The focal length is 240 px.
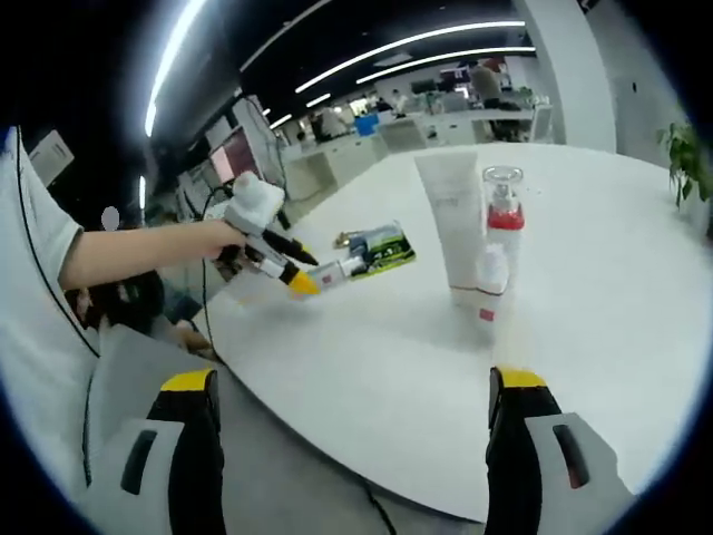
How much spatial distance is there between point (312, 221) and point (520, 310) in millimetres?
628

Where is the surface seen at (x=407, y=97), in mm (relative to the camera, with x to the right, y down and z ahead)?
(1208, -3804, 4158)

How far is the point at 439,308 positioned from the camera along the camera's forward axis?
292 mm

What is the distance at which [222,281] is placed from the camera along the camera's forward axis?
1.790 metres

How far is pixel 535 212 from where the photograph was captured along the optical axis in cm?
36.1

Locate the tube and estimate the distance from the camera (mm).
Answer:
(451, 229), 222 mm

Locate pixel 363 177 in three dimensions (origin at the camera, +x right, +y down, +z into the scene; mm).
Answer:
(45, -379, 938)

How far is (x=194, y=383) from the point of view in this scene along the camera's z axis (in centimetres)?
7.9

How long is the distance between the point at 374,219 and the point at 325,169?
10.522 feet

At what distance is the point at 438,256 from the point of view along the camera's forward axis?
14.70 inches

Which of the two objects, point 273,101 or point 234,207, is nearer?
point 234,207

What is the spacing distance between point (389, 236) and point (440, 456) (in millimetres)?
399

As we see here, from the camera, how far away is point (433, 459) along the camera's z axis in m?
0.150

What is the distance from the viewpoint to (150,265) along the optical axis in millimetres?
241

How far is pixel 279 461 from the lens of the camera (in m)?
0.192

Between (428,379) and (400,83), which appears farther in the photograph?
(400,83)

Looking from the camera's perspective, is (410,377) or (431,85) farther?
(431,85)

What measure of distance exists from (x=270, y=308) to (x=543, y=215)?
56.9 cm
